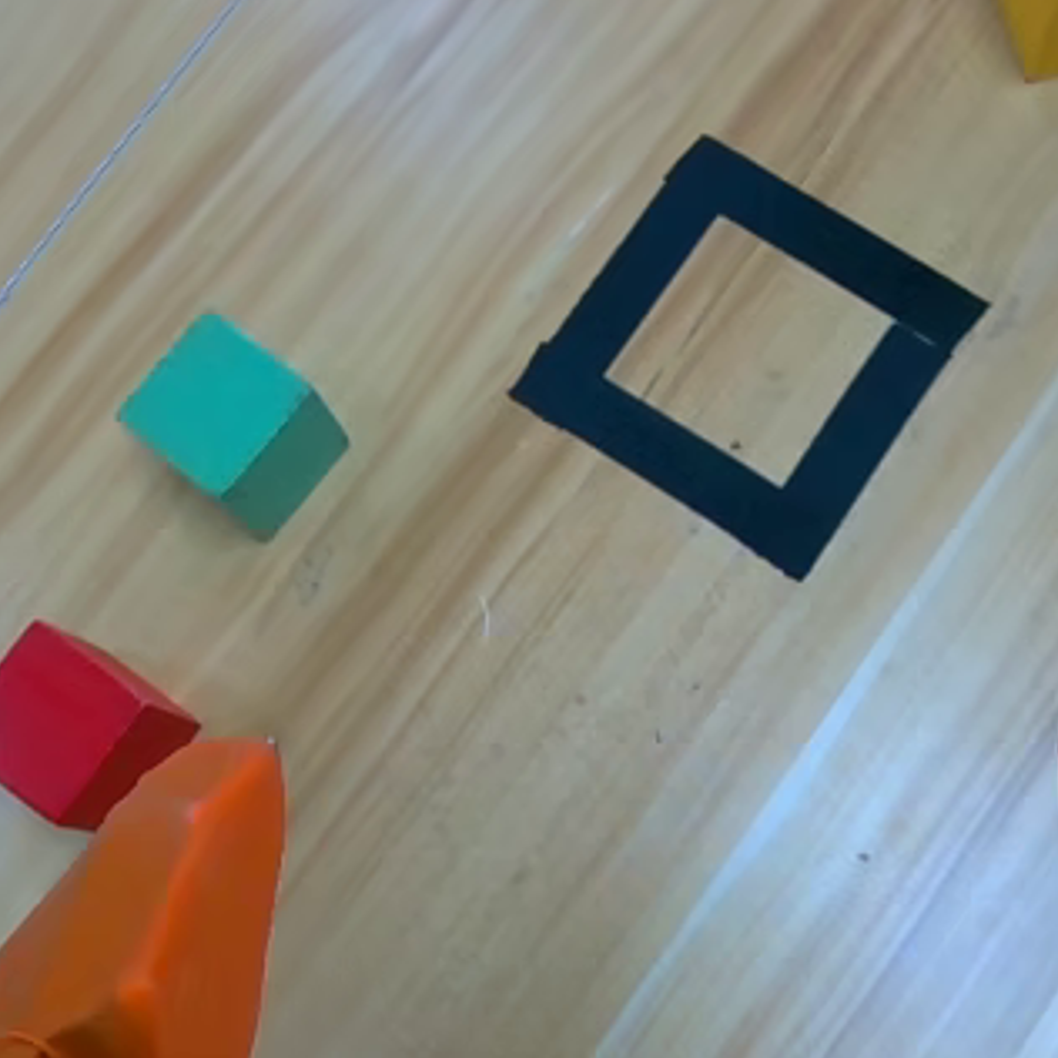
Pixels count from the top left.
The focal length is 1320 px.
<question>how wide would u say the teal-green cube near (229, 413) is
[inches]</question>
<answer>2.1</answer>
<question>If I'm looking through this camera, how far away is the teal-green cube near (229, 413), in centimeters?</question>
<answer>35.4</answer>
